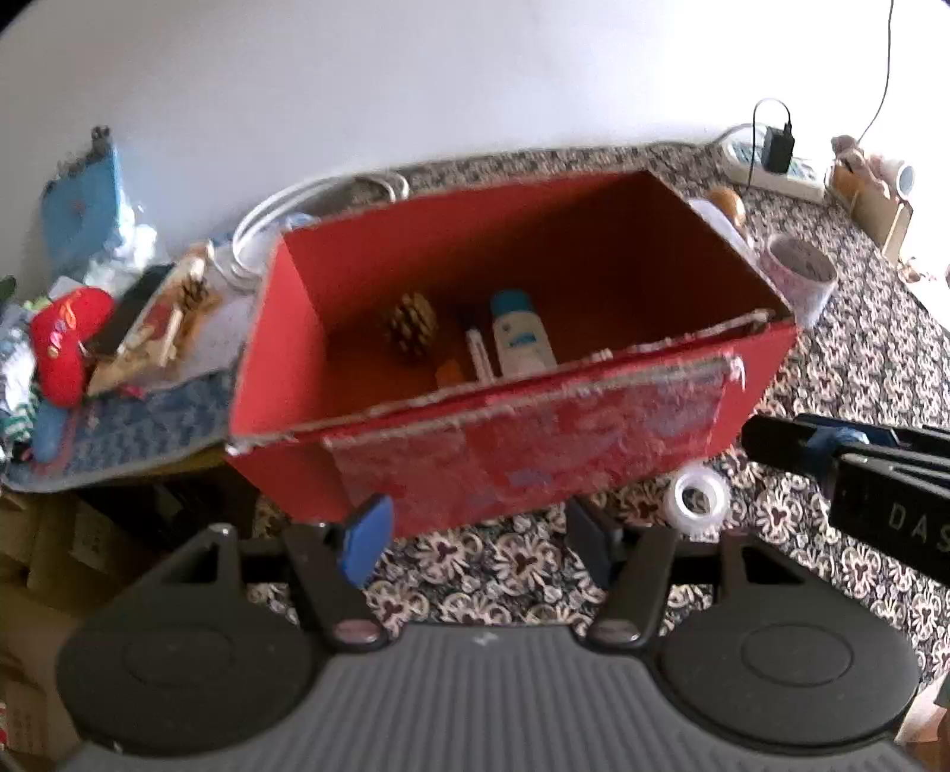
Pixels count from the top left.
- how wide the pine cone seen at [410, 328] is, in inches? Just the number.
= 1.5
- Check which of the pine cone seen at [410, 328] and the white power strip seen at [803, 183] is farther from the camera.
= white power strip
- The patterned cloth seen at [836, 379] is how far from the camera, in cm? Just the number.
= 30.6
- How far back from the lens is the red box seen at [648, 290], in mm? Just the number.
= 345
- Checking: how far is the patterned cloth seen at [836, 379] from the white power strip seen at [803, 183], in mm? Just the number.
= 357
